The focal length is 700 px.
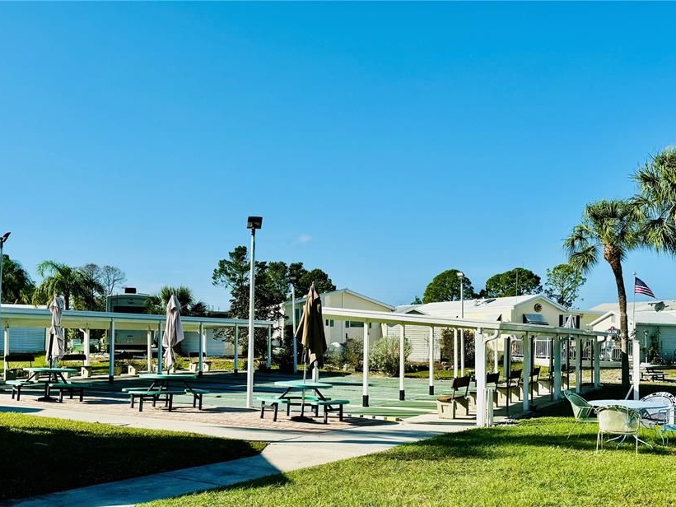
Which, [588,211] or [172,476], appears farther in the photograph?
[588,211]

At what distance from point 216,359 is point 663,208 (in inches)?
1262

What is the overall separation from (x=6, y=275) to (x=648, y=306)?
173ft

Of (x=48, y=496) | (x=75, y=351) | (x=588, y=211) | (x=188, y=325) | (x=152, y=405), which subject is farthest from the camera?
(x=75, y=351)

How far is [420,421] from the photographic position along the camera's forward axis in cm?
1554

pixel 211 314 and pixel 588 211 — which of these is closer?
pixel 588 211

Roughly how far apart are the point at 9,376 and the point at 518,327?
2105cm

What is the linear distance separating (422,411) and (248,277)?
3702 cm

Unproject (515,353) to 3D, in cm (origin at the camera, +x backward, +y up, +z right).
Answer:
(-4624, -669, 1184)

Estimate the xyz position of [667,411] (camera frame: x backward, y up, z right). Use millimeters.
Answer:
(-12692, -2920, 6095)

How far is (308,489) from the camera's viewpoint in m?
8.23

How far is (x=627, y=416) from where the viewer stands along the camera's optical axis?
11.3 metres

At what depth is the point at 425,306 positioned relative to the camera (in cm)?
5195

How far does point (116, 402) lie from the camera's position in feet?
63.0

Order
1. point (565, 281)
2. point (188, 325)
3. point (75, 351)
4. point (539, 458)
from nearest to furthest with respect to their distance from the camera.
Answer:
point (539, 458), point (188, 325), point (75, 351), point (565, 281)

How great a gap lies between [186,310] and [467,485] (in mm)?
45496

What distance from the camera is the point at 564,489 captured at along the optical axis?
8285 mm

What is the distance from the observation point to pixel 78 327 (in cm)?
3208

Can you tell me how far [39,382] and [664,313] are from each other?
42879 millimetres

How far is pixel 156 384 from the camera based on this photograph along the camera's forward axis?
20.1 metres

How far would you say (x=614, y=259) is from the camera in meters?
28.9

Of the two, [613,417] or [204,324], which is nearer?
[613,417]

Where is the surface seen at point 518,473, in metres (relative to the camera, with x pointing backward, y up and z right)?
(-9.16, -2.92, 2.39)
